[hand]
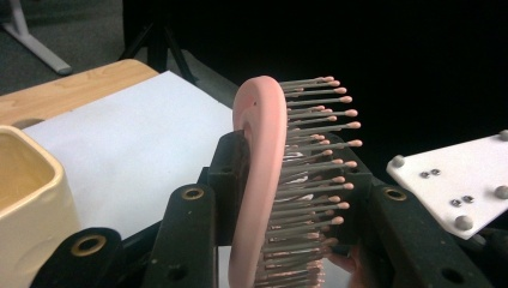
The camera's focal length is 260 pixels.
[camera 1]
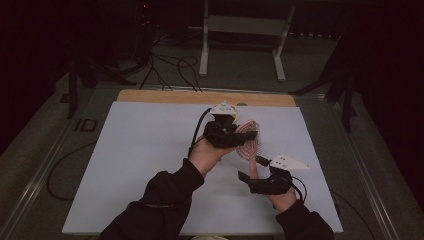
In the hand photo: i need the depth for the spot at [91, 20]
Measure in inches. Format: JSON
{"answer_in": 67.9}

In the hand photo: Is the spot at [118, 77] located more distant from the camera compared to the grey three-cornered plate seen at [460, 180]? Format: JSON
{"answer": true}

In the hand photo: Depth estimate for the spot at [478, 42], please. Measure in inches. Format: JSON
{"answer_in": 26.4}

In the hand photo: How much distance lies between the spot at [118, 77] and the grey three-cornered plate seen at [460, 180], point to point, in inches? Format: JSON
{"answer_in": 20.6}

